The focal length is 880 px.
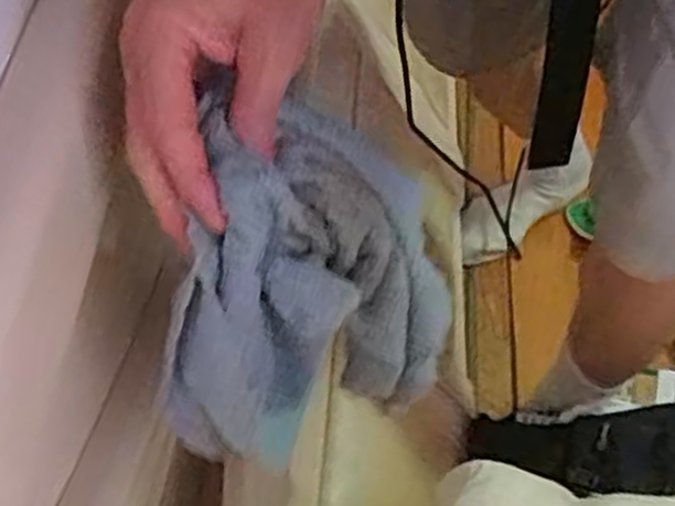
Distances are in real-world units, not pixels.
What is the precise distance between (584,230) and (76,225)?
3.092 ft

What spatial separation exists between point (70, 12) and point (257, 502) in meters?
0.320

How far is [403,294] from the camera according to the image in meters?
0.418

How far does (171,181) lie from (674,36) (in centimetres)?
33.7

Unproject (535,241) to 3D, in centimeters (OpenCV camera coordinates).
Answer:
(26.5, -1.5, 119.7)

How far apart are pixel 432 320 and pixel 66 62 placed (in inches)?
8.25

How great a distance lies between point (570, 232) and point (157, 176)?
3.074 ft

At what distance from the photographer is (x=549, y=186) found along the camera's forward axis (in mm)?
1175

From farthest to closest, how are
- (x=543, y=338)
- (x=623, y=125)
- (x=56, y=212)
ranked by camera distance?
(x=543, y=338) → (x=623, y=125) → (x=56, y=212)

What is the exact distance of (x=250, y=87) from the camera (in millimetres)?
349

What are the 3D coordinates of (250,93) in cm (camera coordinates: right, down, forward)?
(-3.4, -6.4, 35.0)

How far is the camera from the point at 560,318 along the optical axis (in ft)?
3.845

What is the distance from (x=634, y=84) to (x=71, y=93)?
14.36 inches

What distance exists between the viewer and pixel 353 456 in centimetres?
65.6

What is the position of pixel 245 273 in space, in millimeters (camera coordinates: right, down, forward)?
(-36, 8, 344)

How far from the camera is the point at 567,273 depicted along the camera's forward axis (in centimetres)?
118.0

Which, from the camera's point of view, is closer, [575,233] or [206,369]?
[206,369]

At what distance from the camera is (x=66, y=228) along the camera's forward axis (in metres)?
0.350

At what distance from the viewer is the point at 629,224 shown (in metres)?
0.577

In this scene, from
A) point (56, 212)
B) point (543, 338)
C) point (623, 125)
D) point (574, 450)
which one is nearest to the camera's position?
point (56, 212)

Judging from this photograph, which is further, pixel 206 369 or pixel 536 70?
pixel 536 70

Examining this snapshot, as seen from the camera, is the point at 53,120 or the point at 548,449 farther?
the point at 548,449

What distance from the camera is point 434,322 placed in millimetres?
439
